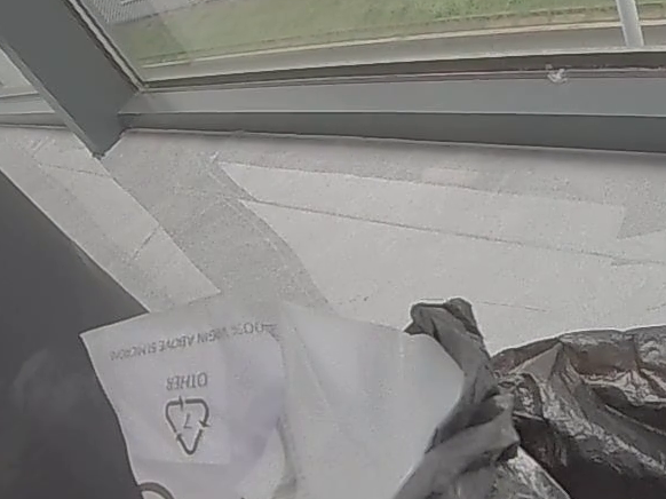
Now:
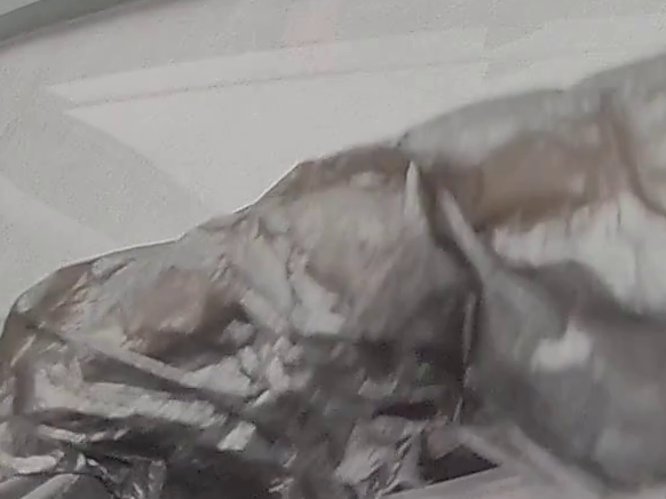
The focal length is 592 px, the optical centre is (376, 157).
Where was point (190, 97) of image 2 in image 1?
[376, 231]
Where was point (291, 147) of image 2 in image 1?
[452, 292]
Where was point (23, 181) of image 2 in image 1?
[215, 256]
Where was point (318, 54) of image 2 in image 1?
[487, 224]
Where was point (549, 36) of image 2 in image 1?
out of view
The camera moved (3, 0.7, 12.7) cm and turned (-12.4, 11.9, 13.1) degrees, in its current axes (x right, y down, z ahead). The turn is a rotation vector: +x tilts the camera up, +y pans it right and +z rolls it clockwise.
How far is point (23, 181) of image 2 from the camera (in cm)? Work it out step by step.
Match in image 1: (215, 256)
Lens distortion: too large to triangulate
Depth ≈ 53.6 cm
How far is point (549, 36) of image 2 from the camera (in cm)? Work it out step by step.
Match in image 1: out of view, so can't triangulate
Depth ≈ 35.5 cm
